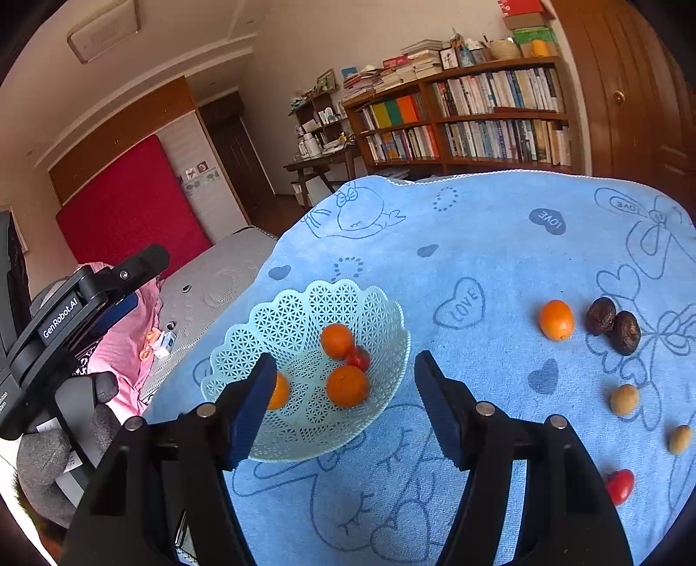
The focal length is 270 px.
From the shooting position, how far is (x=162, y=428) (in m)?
0.063

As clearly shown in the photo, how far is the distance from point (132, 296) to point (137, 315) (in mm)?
1627

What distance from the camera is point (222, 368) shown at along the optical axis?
269mm

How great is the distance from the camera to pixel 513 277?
0.278 m

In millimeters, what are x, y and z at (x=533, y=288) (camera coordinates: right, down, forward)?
(216, 2, 253)

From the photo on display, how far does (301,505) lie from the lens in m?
0.163

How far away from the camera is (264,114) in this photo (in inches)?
143.36

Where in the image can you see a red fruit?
(620, 486)

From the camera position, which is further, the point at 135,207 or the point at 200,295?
the point at 135,207

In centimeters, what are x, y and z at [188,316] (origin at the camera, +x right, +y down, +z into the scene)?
(-88.6, 16.8, 131.6)

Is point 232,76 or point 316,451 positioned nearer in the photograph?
point 316,451

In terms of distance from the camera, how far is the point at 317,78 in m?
2.112

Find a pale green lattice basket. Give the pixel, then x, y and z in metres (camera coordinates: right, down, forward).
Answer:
[383,314], at (0.039, 0.028, 0.272)

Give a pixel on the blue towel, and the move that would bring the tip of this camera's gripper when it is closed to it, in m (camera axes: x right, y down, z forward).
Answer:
(500, 244), offset (0.218, -0.096, 0.201)

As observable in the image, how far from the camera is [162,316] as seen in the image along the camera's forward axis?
1480mm

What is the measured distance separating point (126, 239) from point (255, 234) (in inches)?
72.70

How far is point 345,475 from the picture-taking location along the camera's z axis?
178mm

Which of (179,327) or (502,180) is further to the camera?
(179,327)

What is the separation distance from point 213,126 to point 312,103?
3.479 meters

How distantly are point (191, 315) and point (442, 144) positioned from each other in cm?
176.8
